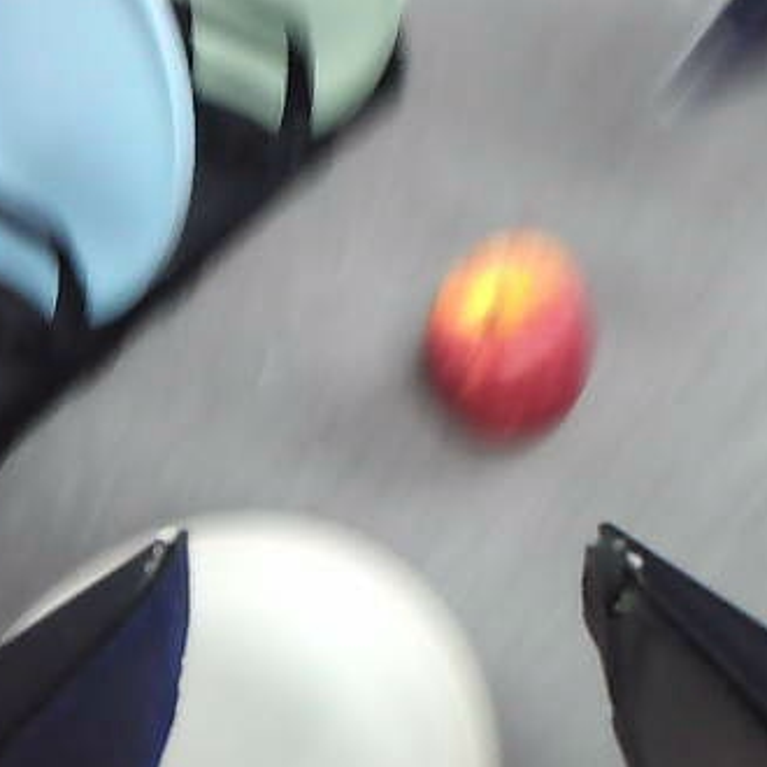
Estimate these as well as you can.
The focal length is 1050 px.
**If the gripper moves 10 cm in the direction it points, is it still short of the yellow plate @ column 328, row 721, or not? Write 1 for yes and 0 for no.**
1

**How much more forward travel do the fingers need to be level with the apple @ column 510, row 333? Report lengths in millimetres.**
~285 mm

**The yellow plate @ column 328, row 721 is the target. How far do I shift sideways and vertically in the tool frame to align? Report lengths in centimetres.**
2.4 cm to the left, 20.0 cm down

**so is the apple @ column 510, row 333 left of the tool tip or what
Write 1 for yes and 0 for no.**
0

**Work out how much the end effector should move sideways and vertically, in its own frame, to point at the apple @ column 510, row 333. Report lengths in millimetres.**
48 mm to the right, 70 mm down

